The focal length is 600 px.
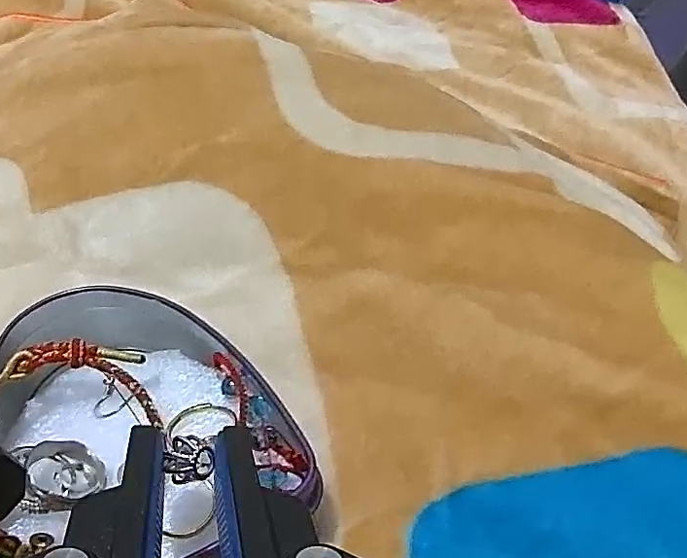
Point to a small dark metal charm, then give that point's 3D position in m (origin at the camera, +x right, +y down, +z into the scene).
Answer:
(192,458), at (-0.036, 0.045, 0.141)

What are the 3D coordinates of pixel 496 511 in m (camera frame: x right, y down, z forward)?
(0.044, 0.060, 0.150)

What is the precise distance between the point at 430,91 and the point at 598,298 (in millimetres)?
138

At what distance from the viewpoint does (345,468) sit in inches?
6.28

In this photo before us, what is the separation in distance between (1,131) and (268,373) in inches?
7.10

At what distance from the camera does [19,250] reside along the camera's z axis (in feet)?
0.70

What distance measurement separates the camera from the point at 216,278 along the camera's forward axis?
0.21m

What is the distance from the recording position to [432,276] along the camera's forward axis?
0.669 ft

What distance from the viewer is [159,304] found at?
165mm

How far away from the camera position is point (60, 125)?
0.24 metres

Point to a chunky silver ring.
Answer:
(66, 472)

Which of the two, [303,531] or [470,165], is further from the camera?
[470,165]

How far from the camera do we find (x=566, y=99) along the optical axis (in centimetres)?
43.3

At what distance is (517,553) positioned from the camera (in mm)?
141

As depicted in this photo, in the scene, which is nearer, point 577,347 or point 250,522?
point 250,522

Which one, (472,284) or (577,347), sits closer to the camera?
(577,347)

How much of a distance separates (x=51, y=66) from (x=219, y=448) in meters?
0.24

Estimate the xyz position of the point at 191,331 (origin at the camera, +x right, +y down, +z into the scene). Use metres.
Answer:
(-0.041, 0.014, 0.160)

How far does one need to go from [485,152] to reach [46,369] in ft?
0.64
